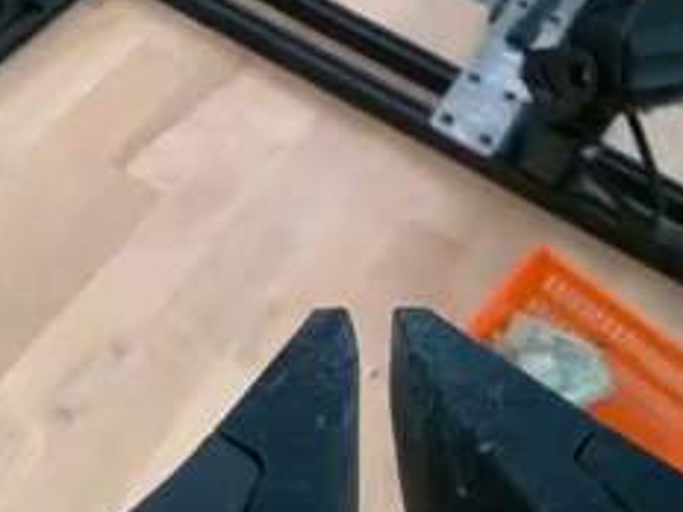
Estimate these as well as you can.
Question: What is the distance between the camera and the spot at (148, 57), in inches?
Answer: Around 27.5 in

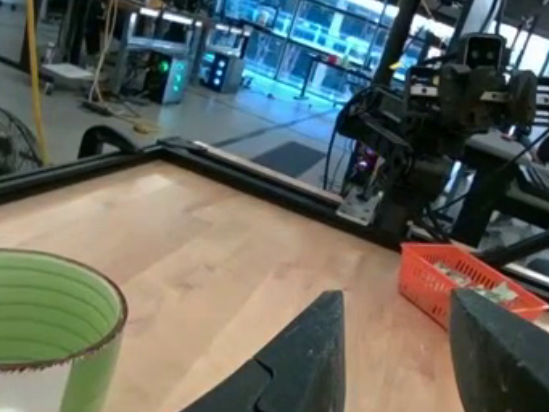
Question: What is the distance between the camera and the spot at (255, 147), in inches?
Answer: Around 157.5 in

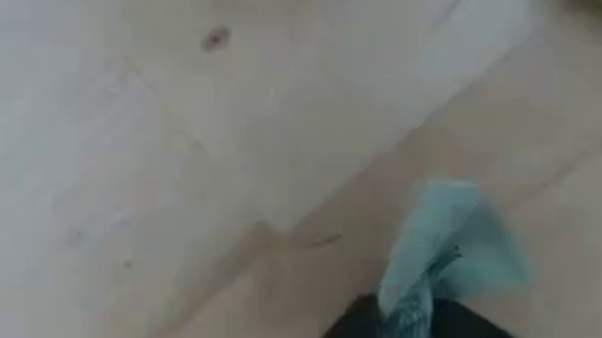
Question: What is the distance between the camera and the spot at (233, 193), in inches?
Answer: Around 4.1 in

